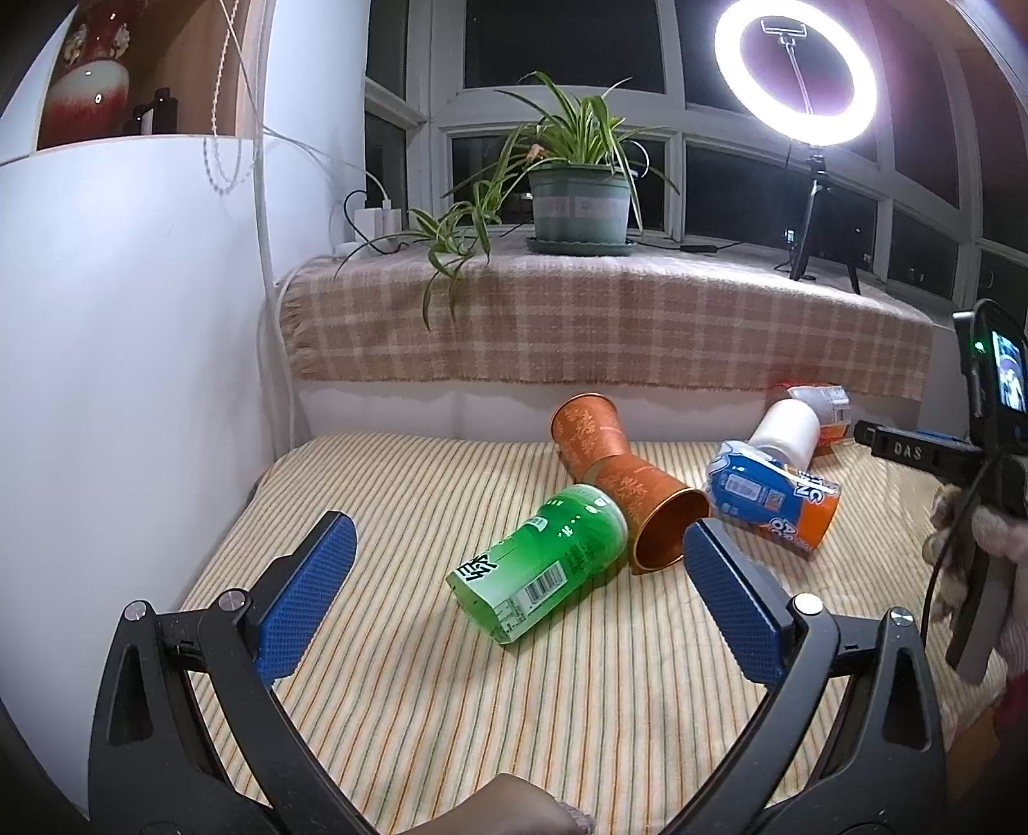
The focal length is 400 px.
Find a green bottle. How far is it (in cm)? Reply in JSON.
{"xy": [576, 534], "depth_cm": 23.9}
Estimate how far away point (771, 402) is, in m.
0.41
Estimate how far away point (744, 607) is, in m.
0.07
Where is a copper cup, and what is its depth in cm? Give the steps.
Location: (586, 430)
Endpoints: (560, 449), (617, 415)
Apparent size = √((617 − 560)² + (449 − 415)²) = 66 px
Actual size ≈ 6.3 cm
Distance from the camera = focal length × actual size / apparent size = 400 × 6.3 / 66 = 38.2 cm
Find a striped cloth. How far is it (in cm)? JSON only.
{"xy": [622, 700], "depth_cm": 18.1}
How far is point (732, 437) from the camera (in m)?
0.44
